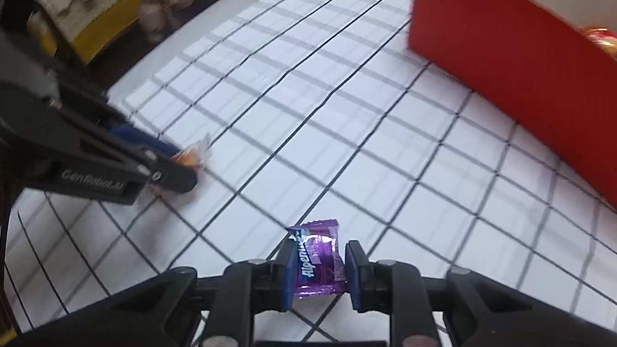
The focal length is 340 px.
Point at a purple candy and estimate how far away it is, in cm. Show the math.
Position in the image: (322, 276)
Edges: (312, 221), (320, 295)
Size in the image = √((320 − 312)² + (295 − 221)²) = 74 px
Actual size ≈ 3.3 cm
Distance from the camera = focal length × actual size / size in the image = 340 × 3.3 / 74 = 15.2 cm
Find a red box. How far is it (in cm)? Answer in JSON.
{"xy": [502, 3], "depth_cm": 19.4}
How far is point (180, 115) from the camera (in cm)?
27.2
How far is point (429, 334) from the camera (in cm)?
6.0
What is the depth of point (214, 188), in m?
0.232
